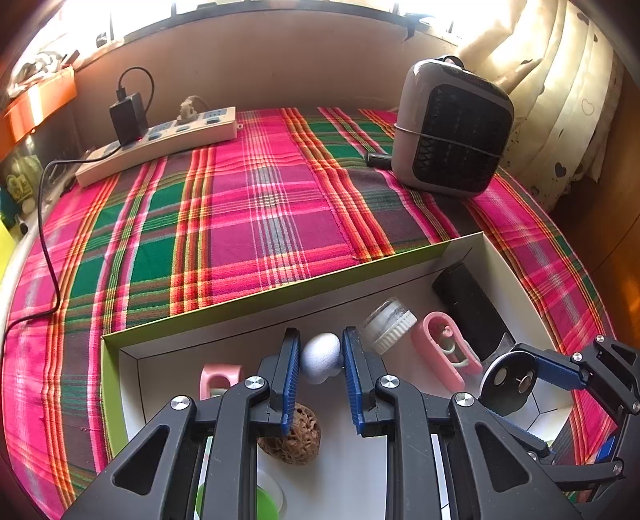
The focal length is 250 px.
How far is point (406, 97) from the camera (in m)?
0.161
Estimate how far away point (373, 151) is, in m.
0.271
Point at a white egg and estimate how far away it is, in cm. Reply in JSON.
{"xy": [320, 356], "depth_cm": 10.6}
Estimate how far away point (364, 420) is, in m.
0.066
